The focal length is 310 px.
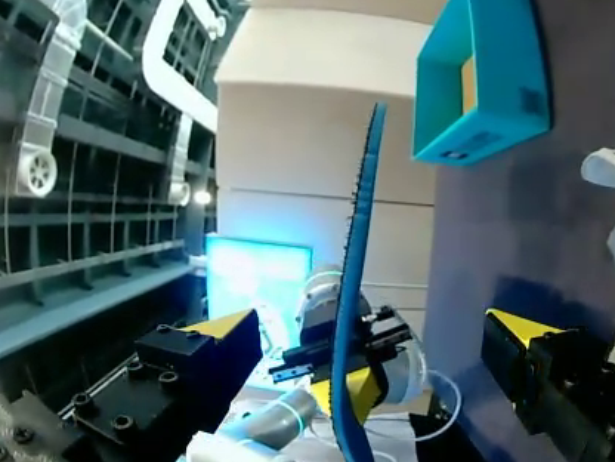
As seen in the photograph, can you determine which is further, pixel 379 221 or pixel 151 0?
pixel 151 0

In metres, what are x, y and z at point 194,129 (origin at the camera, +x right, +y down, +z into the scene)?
(-2.828, -2.336, 6.946)

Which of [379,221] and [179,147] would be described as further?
[179,147]

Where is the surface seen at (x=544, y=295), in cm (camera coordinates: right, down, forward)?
(34.8, 10.8, 36.3)

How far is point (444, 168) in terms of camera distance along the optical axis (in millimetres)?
857

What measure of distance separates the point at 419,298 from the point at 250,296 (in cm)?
117.7

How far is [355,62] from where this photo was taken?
1644 millimetres

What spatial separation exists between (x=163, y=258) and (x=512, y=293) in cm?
753.8

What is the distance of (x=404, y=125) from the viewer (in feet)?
5.589

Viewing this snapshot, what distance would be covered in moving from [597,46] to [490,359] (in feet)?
1.436

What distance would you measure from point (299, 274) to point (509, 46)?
1589 millimetres

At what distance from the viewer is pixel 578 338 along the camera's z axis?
0.060 metres

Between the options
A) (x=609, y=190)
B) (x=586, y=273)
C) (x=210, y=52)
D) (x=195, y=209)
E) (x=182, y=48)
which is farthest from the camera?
(x=195, y=209)

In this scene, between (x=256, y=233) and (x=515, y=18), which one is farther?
(x=256, y=233)

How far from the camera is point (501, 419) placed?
41.8 cm

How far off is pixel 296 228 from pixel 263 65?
3.439ft

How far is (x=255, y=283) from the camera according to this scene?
181.9 cm

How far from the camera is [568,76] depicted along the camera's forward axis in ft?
0.961

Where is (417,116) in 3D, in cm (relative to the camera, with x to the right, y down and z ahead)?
(27.3, -29.1, 71.7)

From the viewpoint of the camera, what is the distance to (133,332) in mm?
5565

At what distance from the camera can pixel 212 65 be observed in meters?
6.052

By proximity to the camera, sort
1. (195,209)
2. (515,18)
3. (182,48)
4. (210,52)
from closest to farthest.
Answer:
(515,18)
(182,48)
(210,52)
(195,209)

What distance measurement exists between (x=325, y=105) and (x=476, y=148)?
129.7cm
